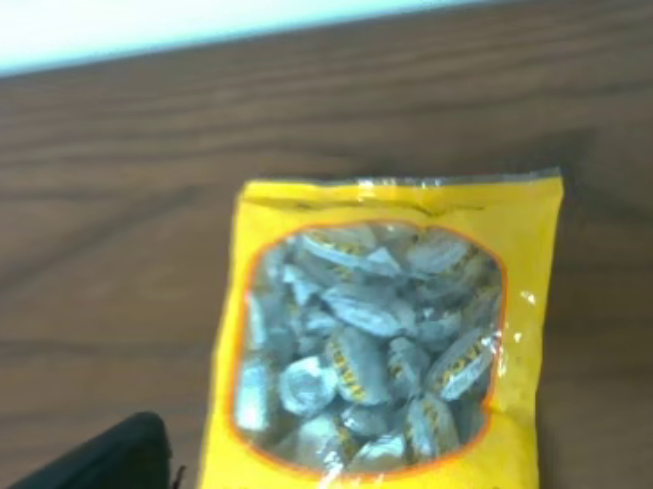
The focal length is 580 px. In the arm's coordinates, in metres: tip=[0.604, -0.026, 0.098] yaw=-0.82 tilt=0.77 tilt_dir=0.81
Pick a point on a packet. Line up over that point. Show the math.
Packet: at (370, 461)
Going straight down, the gripper lands at: (426, 456)
Offset right in the picture ≈ -0.015 m
Offset up in the picture ≈ -0.002 m
Picture right, in the arm's axes = (cos(yaw), sin(yaw)) = (cos(-0.82), sin(-0.82)) = (0.682, -0.731)
Picture up, in the arm's axes = (-sin(yaw), cos(yaw)) = (0.731, 0.682)
Move = offset right * picture right + offset up * picture up = -0.015 * (0.682, -0.731) + (-0.002) * (0.731, 0.682) = (-0.012, 0.010) m
New position = tip + move = (0.604, -0.026) + (-0.012, 0.010) = (0.592, -0.016) m
Length of the move = sqrt((-0.012)^2 + 0.010^2) = 0.016 m
Lined up before the move (within 0.02 m)? 0.016 < 0.02, so yes
